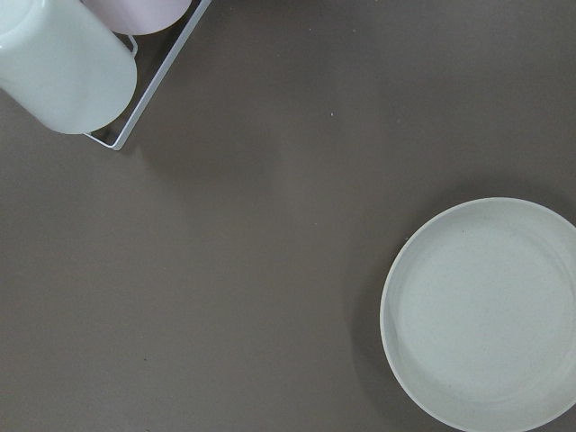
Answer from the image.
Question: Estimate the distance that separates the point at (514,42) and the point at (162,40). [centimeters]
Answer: 31.2 centimeters.

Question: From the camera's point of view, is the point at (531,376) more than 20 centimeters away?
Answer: Yes.

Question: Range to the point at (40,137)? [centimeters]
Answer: 35.6 centimeters.

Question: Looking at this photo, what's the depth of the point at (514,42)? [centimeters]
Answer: 37.7 centimeters.

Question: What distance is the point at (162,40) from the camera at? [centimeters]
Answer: 35.7 centimeters.

